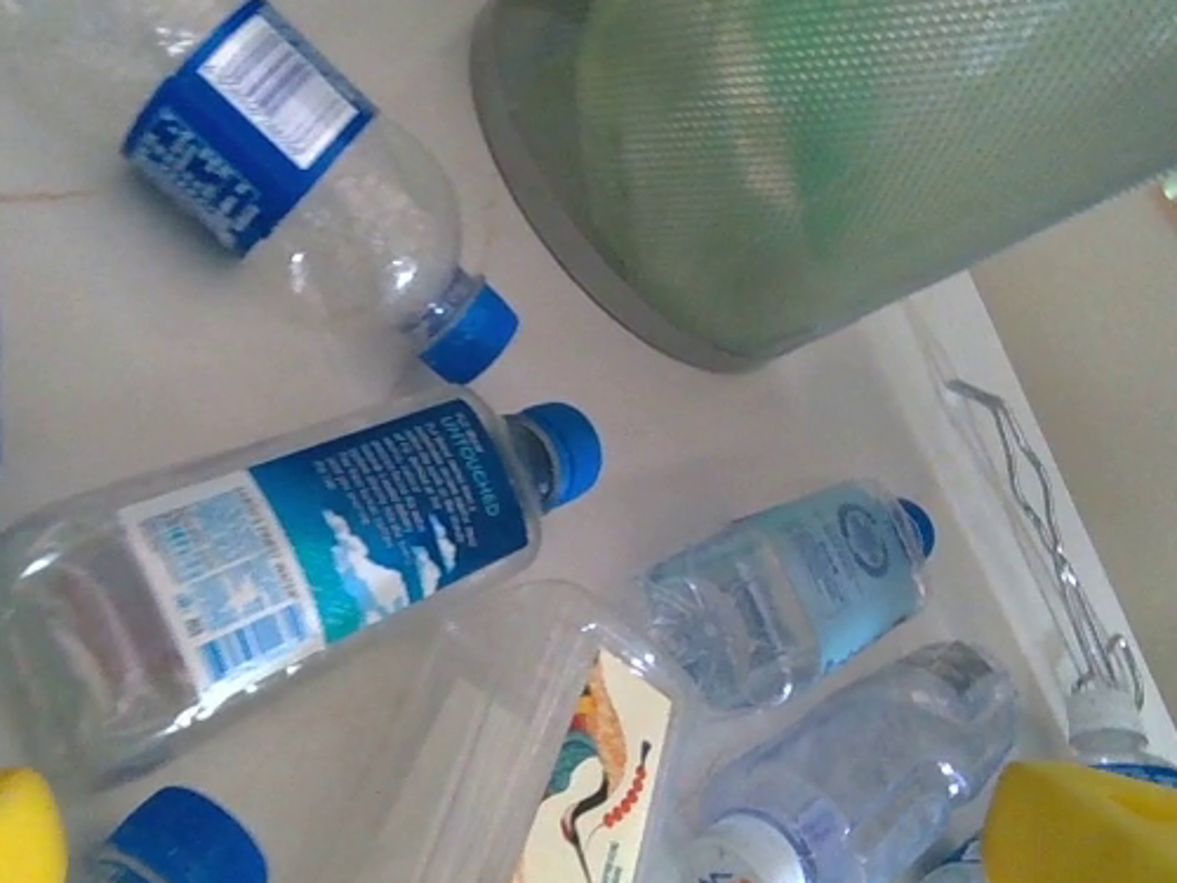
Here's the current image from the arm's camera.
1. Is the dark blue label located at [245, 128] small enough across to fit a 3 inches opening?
Yes.
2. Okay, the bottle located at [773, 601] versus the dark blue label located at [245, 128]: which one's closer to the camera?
The dark blue label.
